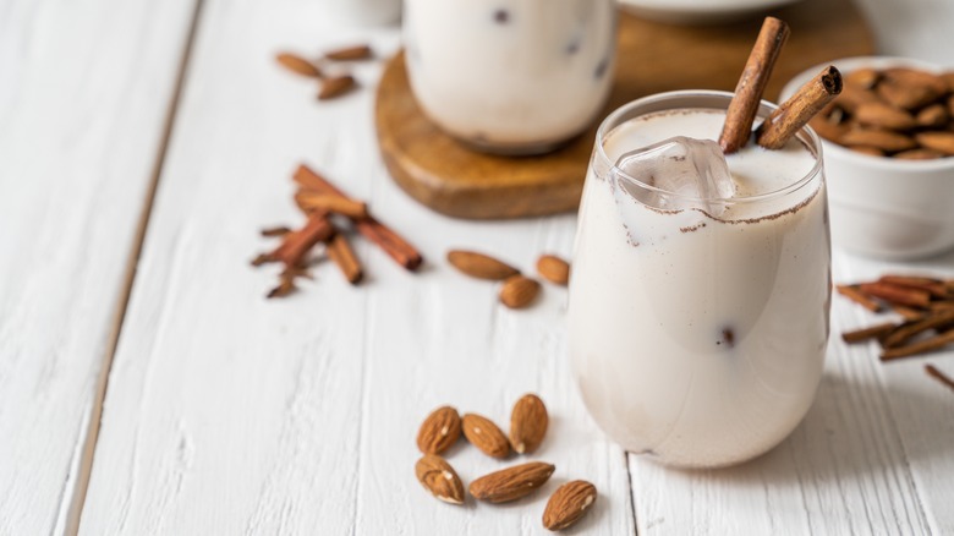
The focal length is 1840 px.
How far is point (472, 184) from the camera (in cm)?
69.9
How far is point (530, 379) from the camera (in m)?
0.621
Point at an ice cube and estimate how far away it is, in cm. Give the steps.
Location: (678, 175)
Endpoints: (614, 169), (732, 181)
Size in the image = √((732 - 614)² + (181 - 169)²) = 119 px
Actual size ≈ 3.3 cm
Distance = focal length · actual size / size in the image = 1840 · 3.3 / 119 = 51.0 cm
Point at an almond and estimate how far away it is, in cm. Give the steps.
Location: (511, 482)
Endpoints: (471, 493), (555, 468)
Size in the image = √((555 - 471)² + (493 - 468)²) = 88 px
Actual size ≈ 2.7 cm
Distance = focal length · actual size / size in the image = 1840 · 2.7 / 88 = 56.5 cm
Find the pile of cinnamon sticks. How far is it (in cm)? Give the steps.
Location: (329, 234)
Endpoints: (262, 234), (420, 253)
Size in the image = √((420 - 262)² + (253 - 234)²) = 159 px
Actual size ≈ 6.0 cm
Distance = focal length · actual size / size in the image = 1840 · 6.0 / 159 = 69.4 cm
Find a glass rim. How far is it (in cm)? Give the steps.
Location: (689, 94)
Endpoints: (598, 129), (821, 165)
Size in the image = √((821 - 598)² + (165 - 129)²) = 226 px
Actual size ≈ 6.6 cm
Distance = focal length · actual size / size in the image = 1840 · 6.6 / 226 = 53.7 cm
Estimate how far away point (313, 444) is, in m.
0.597
